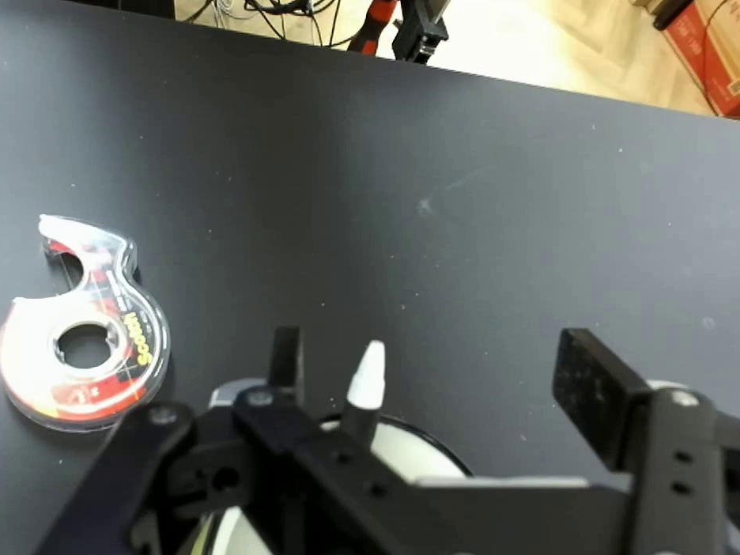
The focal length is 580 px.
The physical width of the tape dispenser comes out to 0.065 m.
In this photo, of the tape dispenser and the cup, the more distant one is the tape dispenser.
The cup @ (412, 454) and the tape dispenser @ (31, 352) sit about 0.151 m from each other.
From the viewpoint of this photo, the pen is 0.167 m away.
